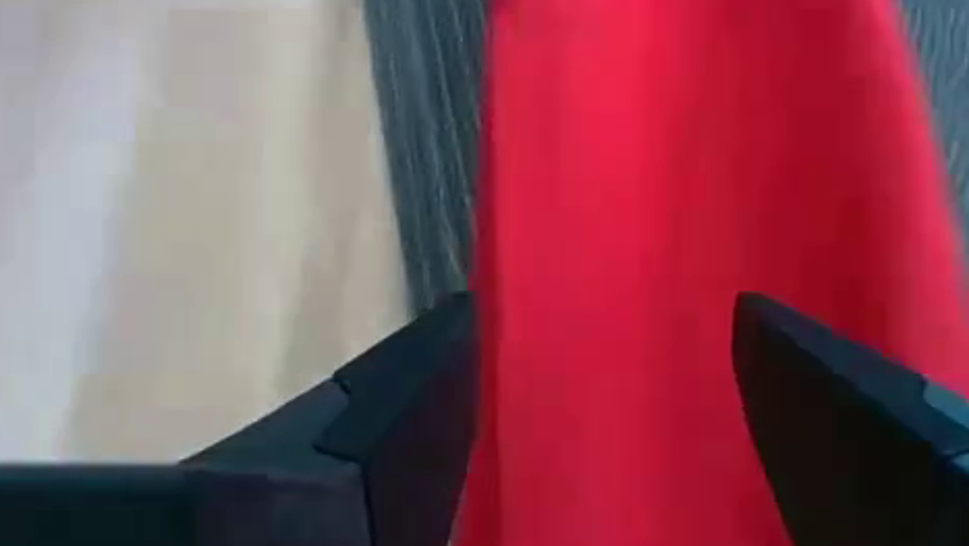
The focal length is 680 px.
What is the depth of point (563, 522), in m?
0.15
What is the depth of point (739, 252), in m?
0.18
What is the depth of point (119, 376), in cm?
17.4
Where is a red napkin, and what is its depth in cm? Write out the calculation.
Location: (712, 160)
Edge pixels: (480, 215), (951, 215)
Apparent size = 951 - 480 = 471 px
Real size: about 12.2 cm
Depth = focal length * real size / apparent size = 680 * 12.2 / 471 = 17.6 cm
